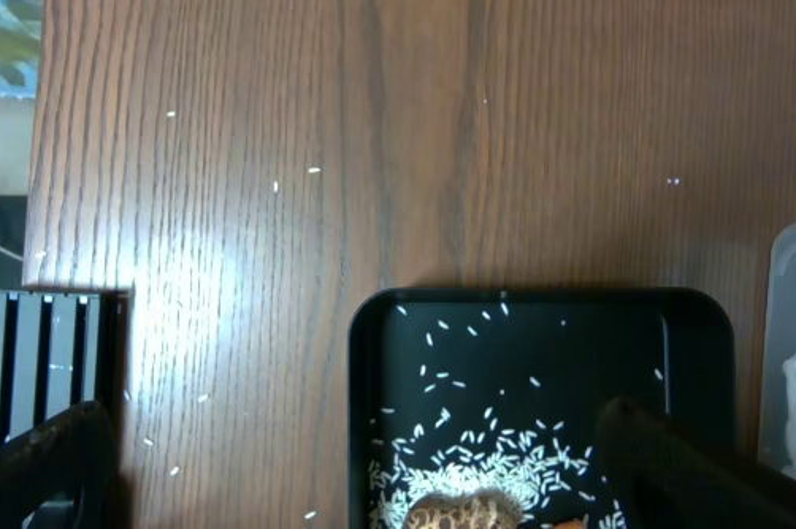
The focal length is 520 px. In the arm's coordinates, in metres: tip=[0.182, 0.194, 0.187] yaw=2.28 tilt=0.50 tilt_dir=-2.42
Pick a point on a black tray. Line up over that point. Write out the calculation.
Black tray: pixel (582, 339)
Going straight down, the gripper lands at: (355, 327)
Error right in the picture: about 0.127 m
Error up in the picture: about -0.009 m
Picture right, in the arm's axes = (cos(yaw), sin(yaw)) = (cos(2.28), sin(2.28)) = (-0.651, 0.759)
Picture up, in the arm's axes = (-sin(yaw), cos(yaw)) = (-0.759, -0.651)
Move = error right * picture right + error up * picture up = 0.127 * (-0.651, 0.759) + (-0.009) * (-0.759, -0.651) = (-0.076, 0.102) m
New position = tip + move = (0.182, 0.194) + (-0.076, 0.102) = (0.106, 0.296) m
Length of the move = sqrt((-0.076)^2 + 0.102^2) = 0.127 m
Lined up before the move (within 0.02 m)? 0.127 >= 0.02, so no
